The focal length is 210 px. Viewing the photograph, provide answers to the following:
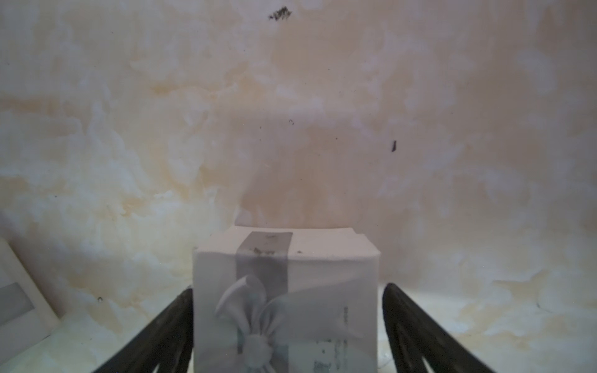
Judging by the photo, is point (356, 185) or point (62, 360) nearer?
point (356, 185)

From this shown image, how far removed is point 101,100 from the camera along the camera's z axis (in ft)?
0.447

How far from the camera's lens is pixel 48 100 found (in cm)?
14.0

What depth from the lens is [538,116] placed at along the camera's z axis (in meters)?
0.112

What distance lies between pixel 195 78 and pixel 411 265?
0.545 feet

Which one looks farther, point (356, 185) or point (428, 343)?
point (356, 185)

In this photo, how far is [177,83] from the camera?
0.131m

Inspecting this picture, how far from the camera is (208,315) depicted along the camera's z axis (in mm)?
82

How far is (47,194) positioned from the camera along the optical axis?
5.58 inches

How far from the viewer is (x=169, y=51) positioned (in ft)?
0.429

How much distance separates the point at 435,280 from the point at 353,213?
0.191ft

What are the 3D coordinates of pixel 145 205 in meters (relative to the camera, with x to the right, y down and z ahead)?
(-0.094, 0.016, 0.135)

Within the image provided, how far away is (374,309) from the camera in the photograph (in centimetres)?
8.1

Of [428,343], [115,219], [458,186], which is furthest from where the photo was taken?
[115,219]

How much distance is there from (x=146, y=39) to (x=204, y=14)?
0.132 feet

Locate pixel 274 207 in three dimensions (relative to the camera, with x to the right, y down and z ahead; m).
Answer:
(-0.010, 0.016, 0.127)

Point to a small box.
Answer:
(284, 307)

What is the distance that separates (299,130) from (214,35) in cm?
7.6
